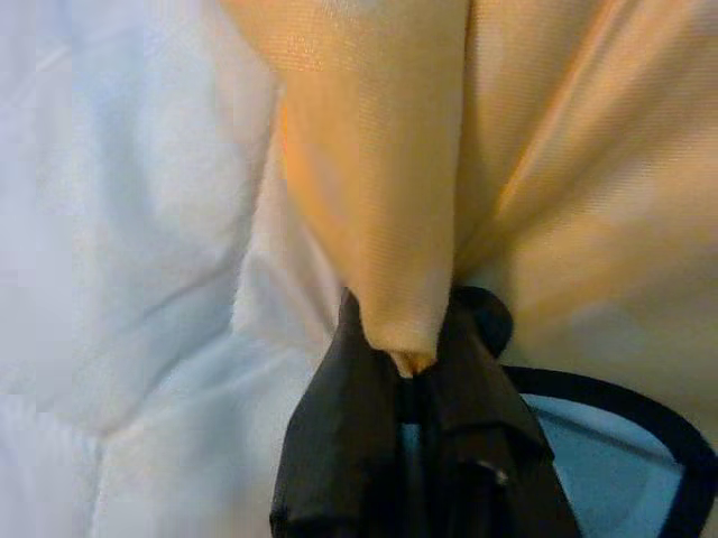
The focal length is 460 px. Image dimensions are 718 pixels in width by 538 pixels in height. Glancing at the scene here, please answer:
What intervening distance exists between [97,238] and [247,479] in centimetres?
6.0

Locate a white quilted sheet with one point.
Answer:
[113, 224]

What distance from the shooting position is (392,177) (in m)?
0.061

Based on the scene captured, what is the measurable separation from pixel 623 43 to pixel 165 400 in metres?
0.104

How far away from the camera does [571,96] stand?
7.2 centimetres

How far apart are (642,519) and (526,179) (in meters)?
0.070

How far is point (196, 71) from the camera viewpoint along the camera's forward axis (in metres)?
0.096

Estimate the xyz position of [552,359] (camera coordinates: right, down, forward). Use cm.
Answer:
(3.7, 1.7, 8.9)

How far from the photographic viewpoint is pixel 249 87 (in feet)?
0.297

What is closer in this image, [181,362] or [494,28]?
[494,28]

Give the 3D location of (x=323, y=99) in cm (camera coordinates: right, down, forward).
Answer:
(-0.5, -2.4, 6.2)

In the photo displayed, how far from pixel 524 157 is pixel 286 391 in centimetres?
6.5

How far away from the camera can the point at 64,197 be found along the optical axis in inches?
3.90

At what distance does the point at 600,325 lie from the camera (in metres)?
0.086

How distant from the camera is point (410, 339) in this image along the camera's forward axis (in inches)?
2.51

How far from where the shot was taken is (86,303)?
97 mm

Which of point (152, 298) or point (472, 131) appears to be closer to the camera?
point (472, 131)
